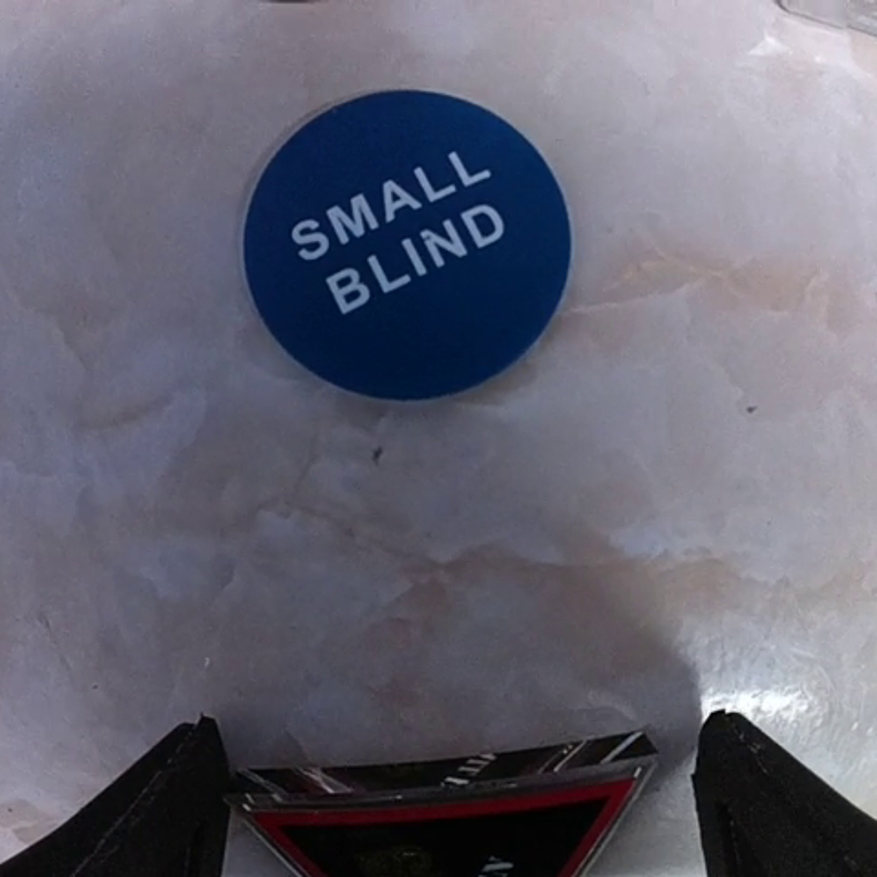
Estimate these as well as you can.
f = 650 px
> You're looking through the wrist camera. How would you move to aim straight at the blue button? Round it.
left: 1 cm, then up: 7 cm
